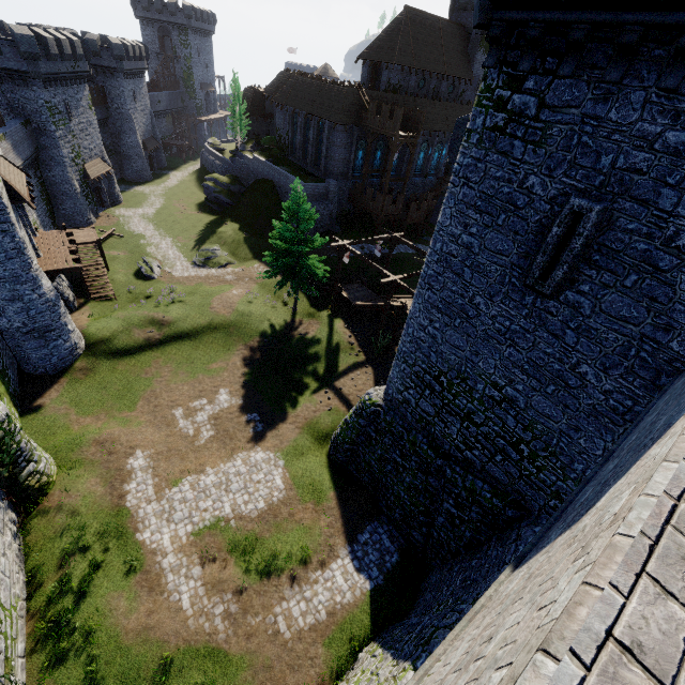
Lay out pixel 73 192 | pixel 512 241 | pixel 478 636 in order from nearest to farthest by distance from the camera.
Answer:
pixel 478 636
pixel 512 241
pixel 73 192

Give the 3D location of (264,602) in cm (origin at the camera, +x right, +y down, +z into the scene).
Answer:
(-315, 1053, 1389)

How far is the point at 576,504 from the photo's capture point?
13.1 feet

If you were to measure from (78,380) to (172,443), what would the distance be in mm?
8627

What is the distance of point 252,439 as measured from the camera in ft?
66.7

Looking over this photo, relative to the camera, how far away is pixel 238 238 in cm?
4197

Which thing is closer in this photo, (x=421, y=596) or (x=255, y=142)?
(x=421, y=596)

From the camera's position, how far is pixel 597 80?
7.28 metres

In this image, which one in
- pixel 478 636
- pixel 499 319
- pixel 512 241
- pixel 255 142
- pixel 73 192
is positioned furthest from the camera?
pixel 255 142

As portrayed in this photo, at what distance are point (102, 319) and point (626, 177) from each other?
31.4 metres

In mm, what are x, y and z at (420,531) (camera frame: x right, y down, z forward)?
(3498, 8515, 15438)

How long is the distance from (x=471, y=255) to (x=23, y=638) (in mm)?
20198

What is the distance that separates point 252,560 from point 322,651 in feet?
14.5

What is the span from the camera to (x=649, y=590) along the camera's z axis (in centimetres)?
145

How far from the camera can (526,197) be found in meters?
9.05

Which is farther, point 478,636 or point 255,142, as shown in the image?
point 255,142

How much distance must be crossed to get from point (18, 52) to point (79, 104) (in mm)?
8243

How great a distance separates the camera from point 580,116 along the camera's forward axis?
767 centimetres

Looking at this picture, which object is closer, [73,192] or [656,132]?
[656,132]

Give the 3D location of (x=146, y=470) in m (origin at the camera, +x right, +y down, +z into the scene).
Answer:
(-10.20, 6.64, 17.78)

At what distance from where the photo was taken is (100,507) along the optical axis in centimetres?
1602

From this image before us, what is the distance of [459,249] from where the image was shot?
11.1 m

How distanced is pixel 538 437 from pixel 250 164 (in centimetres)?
4972
